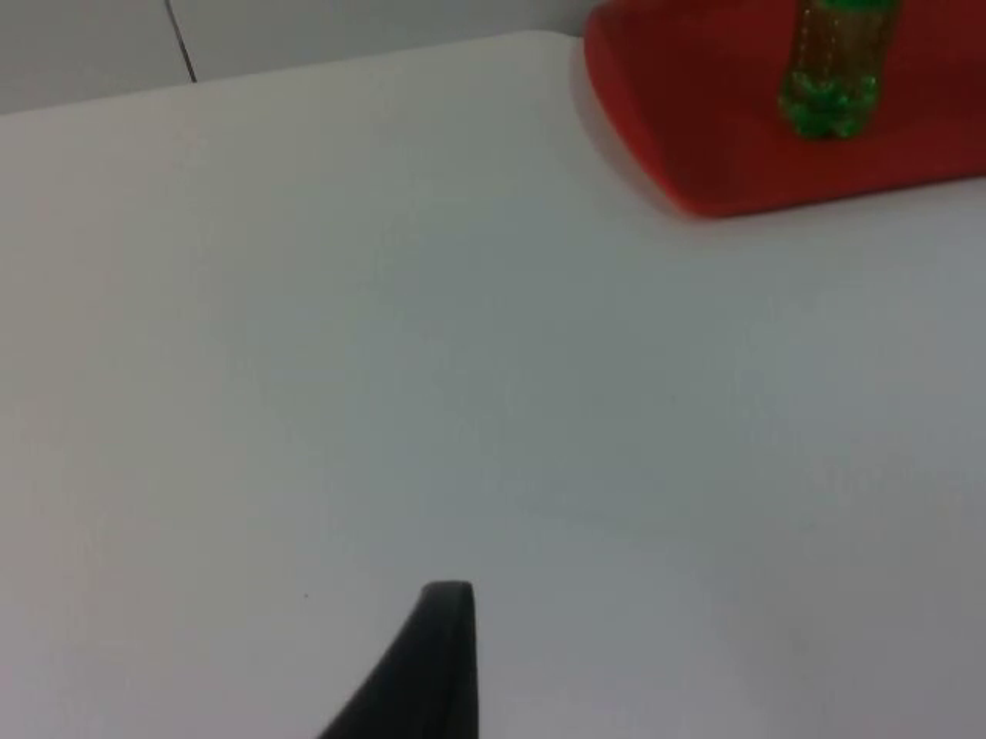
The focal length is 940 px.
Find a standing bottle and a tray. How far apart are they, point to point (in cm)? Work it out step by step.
Standing bottle: at (832, 70), depth ≈ 59.8 cm
Tray: at (694, 125), depth ≈ 65.5 cm
Gap across the image ≈ 7.7 cm
Depth gap = 65.5 - 59.8 = 5.7 cm
Total distance = √(gap across the image² + depth gap²) = √(7.7² + 5.7²) = 9.6 cm
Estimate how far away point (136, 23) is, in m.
0.68
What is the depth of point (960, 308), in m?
0.55
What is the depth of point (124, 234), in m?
0.62
